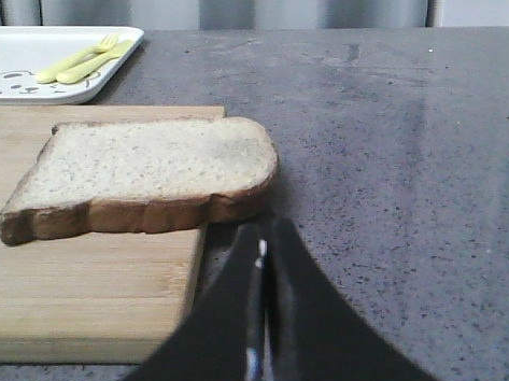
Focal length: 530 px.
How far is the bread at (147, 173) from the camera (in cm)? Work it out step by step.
Real size ≈ 13.6 cm
Edges: (17, 185), (276, 163)
Apparent size = √((276 - 17)² + (185 - 163)²) = 260 px
Depth = focal length · real size / apparent size = 530 · 13.6 / 260 = 27.7 cm
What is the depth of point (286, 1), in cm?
76.9
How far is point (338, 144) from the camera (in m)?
0.395
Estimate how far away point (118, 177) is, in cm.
28.2
